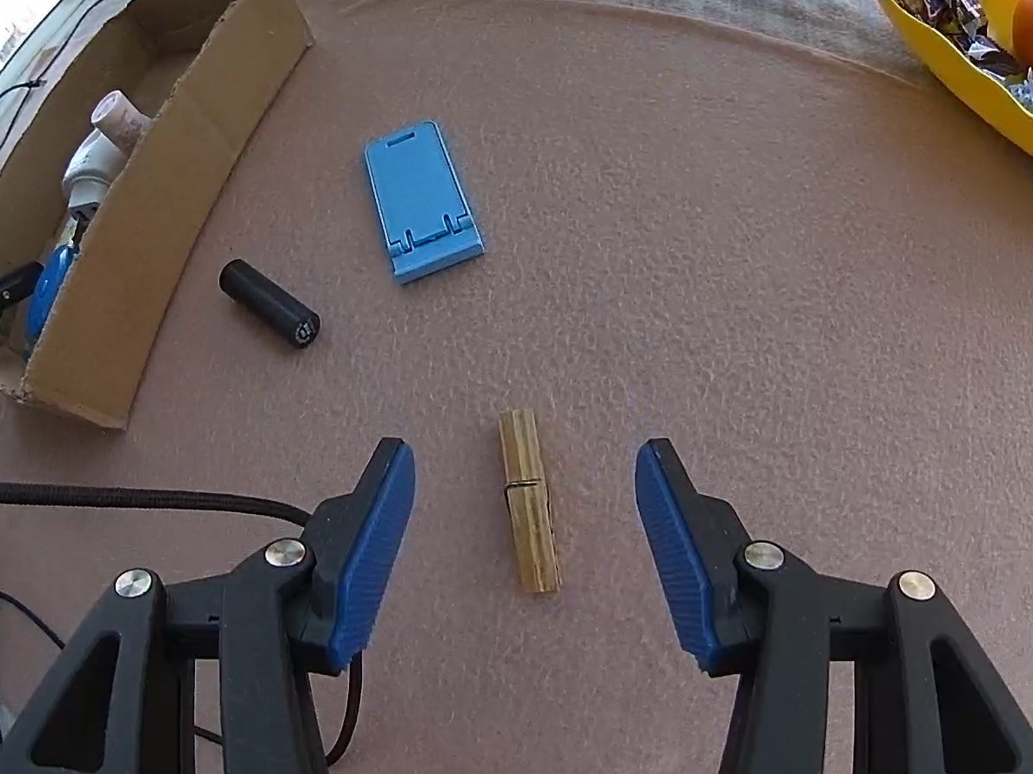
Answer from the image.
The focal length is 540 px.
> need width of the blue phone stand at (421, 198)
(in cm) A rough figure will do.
Around 4cm across.
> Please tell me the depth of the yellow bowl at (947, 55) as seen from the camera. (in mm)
Depth: 174mm.
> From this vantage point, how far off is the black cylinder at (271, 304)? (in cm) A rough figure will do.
The black cylinder at (271, 304) sits about 20cm away.
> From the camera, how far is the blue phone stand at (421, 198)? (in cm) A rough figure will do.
Close to 22cm.
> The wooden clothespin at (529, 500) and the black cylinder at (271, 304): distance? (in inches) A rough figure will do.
Roughly 5in in a straight line.
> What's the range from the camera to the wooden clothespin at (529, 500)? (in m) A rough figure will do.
Estimated at 0.16m.
